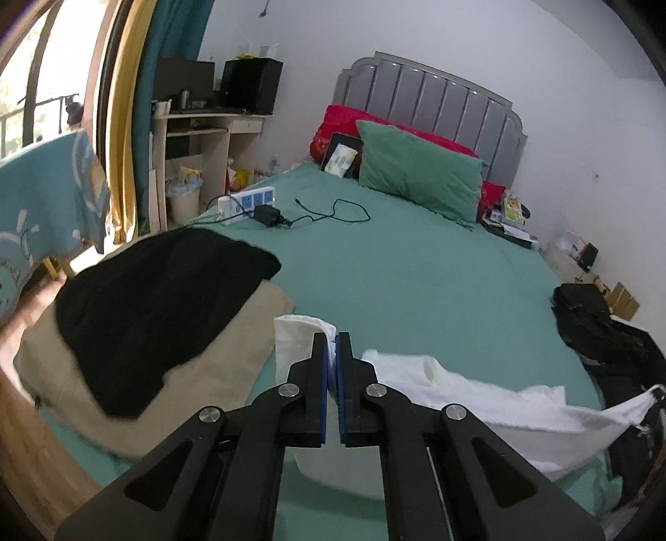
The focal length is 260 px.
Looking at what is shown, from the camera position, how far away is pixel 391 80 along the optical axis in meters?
1.41

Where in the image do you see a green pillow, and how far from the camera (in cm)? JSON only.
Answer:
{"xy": [416, 170], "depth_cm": 112.0}

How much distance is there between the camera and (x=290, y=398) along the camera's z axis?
0.07 m

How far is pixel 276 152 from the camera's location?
6.124 feet

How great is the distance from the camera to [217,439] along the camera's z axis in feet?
0.17

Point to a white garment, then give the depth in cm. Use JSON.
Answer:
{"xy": [479, 399], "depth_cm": 13.7}

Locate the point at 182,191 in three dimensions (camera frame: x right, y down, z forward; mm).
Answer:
(-881, -486, 1300)

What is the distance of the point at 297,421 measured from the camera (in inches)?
2.63

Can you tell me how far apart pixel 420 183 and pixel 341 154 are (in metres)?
0.46

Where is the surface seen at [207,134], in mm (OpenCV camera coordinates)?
(-849, -965, 1455)

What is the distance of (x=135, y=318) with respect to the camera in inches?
8.83

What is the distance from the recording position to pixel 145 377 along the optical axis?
0.18m

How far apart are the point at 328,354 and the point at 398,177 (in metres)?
1.21

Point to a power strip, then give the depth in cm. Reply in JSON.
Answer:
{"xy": [246, 204], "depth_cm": 63.7}

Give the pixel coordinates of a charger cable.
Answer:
(333, 214)

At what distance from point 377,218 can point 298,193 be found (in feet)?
1.00

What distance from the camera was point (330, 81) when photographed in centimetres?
151.6

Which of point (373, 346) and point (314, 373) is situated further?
point (373, 346)

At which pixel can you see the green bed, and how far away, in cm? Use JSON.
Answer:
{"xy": [396, 266], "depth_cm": 62.5}

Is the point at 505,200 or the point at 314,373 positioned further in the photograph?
the point at 505,200

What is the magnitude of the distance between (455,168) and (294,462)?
50.10 inches

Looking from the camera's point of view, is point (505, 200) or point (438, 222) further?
point (505, 200)
